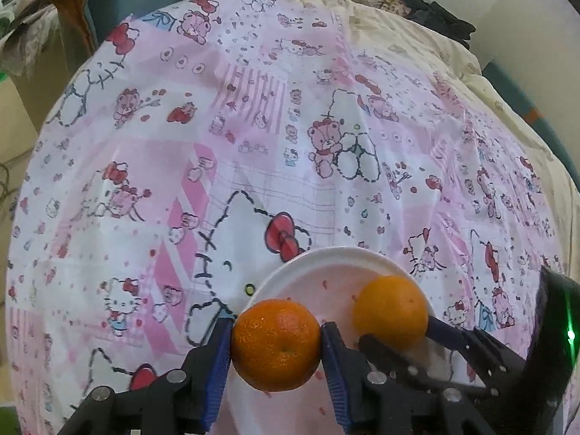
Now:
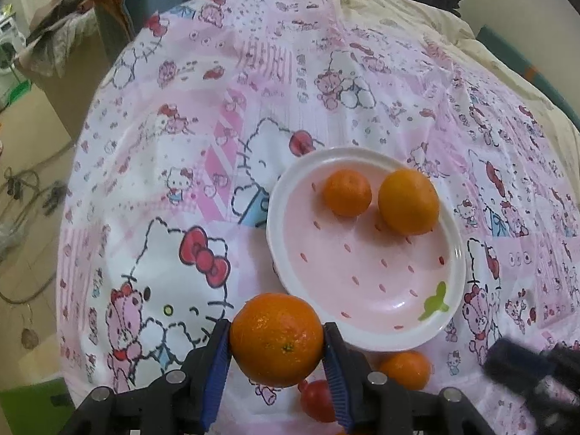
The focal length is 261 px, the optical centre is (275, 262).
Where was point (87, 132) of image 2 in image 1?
[27, 185]
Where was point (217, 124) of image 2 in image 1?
[174, 204]
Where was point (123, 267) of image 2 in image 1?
[71, 396]
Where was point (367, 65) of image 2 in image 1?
[372, 108]
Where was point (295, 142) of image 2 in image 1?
[273, 231]
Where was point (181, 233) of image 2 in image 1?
[128, 375]
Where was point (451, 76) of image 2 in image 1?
[461, 127]
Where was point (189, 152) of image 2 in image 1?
[134, 252]
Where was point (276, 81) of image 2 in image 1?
[261, 128]
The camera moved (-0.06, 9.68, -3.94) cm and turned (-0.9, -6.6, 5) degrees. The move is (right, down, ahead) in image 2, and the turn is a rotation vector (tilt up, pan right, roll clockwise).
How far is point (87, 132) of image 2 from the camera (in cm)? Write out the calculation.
Match in image 1: (27, 185)
Lens distortion: too large to triangulate
Depth: about 21.8 cm
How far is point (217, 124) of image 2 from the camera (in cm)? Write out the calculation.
Match in image 1: (174, 204)
Lens distortion: too large to triangulate
Depth: about 23.2 cm
